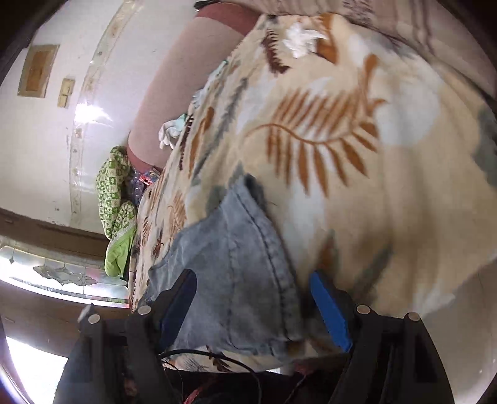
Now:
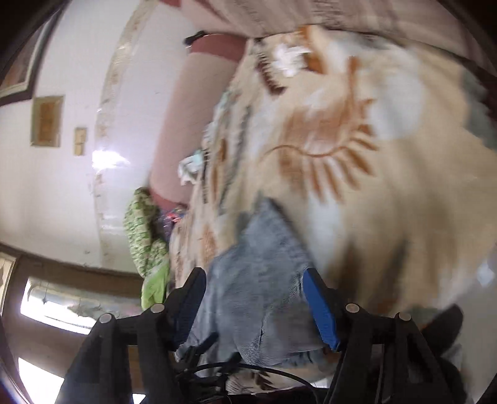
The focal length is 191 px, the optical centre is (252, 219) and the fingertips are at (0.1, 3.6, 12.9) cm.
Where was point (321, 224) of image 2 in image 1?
[301, 213]
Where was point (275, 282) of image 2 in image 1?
[244, 261]
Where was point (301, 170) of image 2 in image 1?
[289, 153]
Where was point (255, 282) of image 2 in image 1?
[223, 258]
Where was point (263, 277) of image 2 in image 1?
[231, 253]
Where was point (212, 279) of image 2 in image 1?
[177, 249]
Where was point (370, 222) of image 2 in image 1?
[354, 222]
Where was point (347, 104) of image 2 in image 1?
[354, 99]
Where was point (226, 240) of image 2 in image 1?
[197, 212]
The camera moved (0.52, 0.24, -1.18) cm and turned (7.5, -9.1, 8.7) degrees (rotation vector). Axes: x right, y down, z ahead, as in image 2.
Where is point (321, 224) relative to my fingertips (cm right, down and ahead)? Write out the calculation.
Match in image 1: (301, 213)
Lens distortion: too large to triangulate
Depth by eye ≈ 15.5 cm
Right of the camera ≈ 5.9 cm
Down from the camera ≈ 0.5 cm
Offset = (right, down, depth) − fingertips = (5.9, 0.5, 15.5) − (0.1, 3.6, 12.9) = (5.8, -3.1, 2.6) cm
Between the fingers? no
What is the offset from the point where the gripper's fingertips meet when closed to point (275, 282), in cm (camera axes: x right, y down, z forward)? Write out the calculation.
Match in image 1: (244, 261)
Lens distortion: small
With the camera's turn undone = (244, 261) rotated by (-7.5, 9.1, -8.7) degrees = (283, 287)
Shift in x = 283 − 275 = 8 px, too small to triangulate
Depth by eye ≈ 18.4 cm
Right of the camera ≈ 2.4 cm
Down from the camera ≈ 6.4 cm
Offset = (right, down, depth) − fingertips = (2.4, 6.4, 18.4) − (0.1, 3.6, 12.9) = (2.3, 2.8, 5.5) cm
Between the fingers? no
